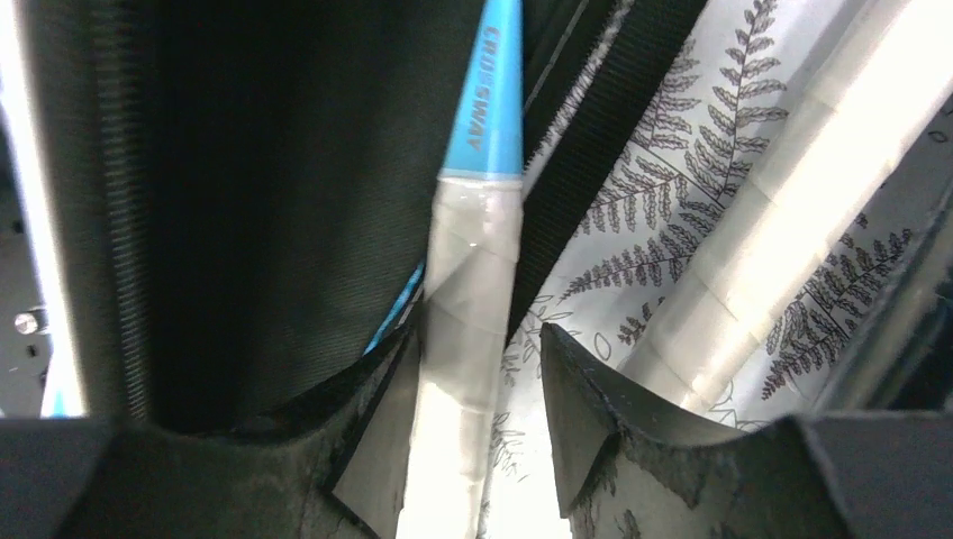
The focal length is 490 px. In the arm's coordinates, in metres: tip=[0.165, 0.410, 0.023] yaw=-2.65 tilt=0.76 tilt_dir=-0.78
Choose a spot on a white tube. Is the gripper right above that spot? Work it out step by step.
White tube: pixel (881, 83)
Spot straight below the gripper: (478, 334)
Error right in the image ≈ 0.095 m
Error up in the image ≈ 0.065 m
Image right, in the arm's axes = (cos(yaw), sin(yaw)) = (cos(-2.65), sin(-2.65)) = (-0.882, -0.472)
Image up, in the arm's axes = (-sin(yaw), cos(yaw)) = (0.472, -0.882)
Move = error right × image right + error up × image up = 0.095 × (-0.882, -0.472) + 0.065 × (0.472, -0.882) = (-0.053, -0.102) m
New position = tip + move = (0.165, 0.410) + (-0.053, -0.102) = (0.112, 0.308) m
Distance to move = √((-0.053)² + (-0.102)²) = 0.115 m
Lined up (within 0.02 m)? 0.115 ≥ 0.02, so no
